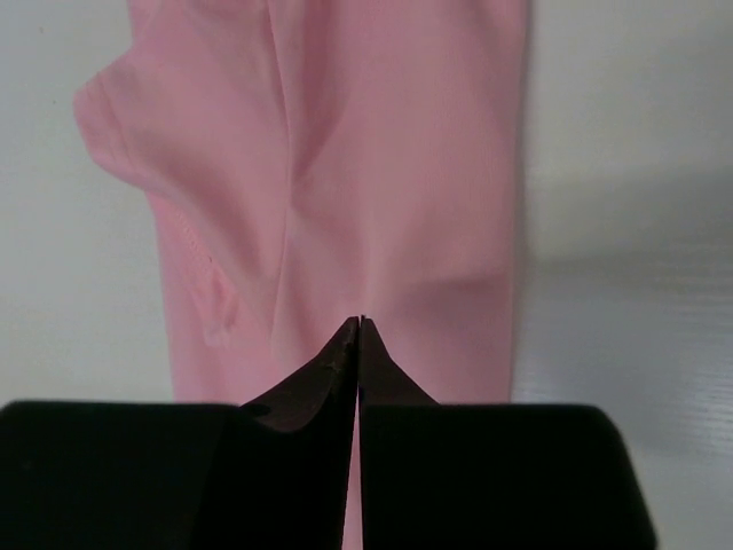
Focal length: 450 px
Query: Depth estimate for the spot at (50,351), please.
Options: 12.3 inches | 22.4 inches | 3.7 inches | 6.8 inches
Result: 12.3 inches
Query: Depth estimate for the spot at (629,48), please.
Options: 16.0 inches | 27.1 inches | 9.5 inches | 5.6 inches
Result: 5.6 inches
Query: Depth estimate for the spot at (288,104), please.
Options: 5.0 inches | 7.0 inches
Result: 7.0 inches
Query: Depth estimate for the spot at (205,306), please.
Options: 19.2 inches | 13.2 inches | 9.0 inches
Result: 9.0 inches
Query: Depth estimate for the spot at (582,283), please.
Options: 6.4 inches | 1.7 inches | 4.2 inches | 2.7 inches
Result: 6.4 inches
Query: Depth estimate for the spot at (152,37), please.
Options: 8.2 inches | 14.4 inches
Result: 8.2 inches
